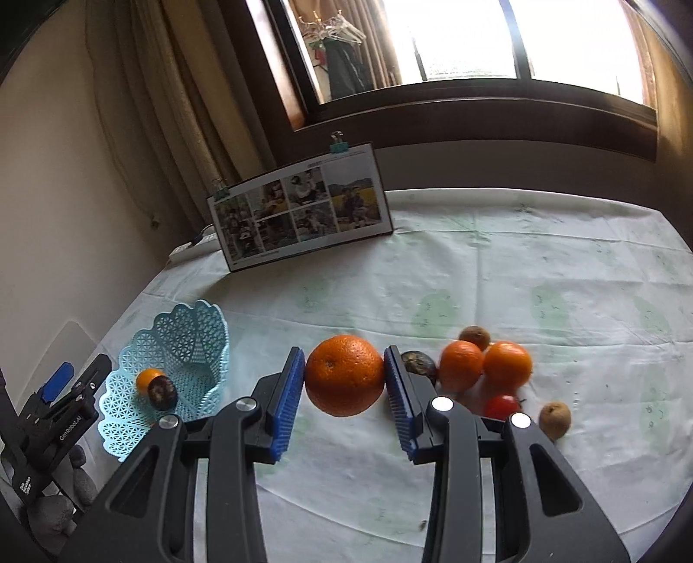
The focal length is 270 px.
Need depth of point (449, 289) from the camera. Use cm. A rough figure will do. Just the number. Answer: 28
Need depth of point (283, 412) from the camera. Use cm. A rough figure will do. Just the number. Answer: 8
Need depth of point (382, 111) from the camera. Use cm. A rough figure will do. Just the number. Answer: 61
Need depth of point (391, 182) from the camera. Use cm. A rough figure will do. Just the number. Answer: 72
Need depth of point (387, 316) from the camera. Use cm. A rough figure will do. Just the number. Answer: 27
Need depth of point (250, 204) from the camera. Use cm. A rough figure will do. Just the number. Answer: 41
